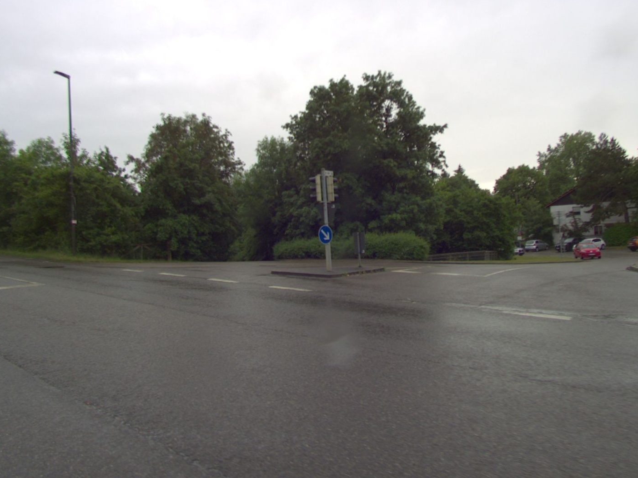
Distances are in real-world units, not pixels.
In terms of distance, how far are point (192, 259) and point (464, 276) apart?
67.3 ft

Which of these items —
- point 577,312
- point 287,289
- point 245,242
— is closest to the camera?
point 577,312

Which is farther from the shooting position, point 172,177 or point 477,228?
point 477,228

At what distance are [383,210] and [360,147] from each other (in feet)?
14.3

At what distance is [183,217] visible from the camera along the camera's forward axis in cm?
2941

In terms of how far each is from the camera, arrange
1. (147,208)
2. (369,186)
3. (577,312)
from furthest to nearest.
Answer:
(369,186) → (147,208) → (577,312)

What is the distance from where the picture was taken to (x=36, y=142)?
35666 mm

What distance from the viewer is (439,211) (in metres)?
31.2

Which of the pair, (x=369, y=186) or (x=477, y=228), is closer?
(x=369, y=186)

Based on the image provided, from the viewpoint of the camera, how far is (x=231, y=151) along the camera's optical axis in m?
41.9

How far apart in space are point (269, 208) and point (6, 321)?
27611 millimetres

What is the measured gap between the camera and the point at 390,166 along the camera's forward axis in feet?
95.7

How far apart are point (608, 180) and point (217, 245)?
4853cm

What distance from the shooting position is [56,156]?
106 ft

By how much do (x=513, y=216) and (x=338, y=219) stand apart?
63.9 feet

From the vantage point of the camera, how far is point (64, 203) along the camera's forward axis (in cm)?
2571

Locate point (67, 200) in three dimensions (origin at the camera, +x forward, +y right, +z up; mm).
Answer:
(25513, -14199, 2103)

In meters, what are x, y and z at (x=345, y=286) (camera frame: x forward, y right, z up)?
(12.19, 0.71, -1.22)

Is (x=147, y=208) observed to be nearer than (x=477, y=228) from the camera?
Yes

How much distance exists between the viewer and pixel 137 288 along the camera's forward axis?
41.6 feet

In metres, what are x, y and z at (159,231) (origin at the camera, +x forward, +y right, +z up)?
(28.03, -9.88, 0.42)

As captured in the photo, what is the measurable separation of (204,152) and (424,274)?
22319mm

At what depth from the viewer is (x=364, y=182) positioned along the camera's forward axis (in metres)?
32.6
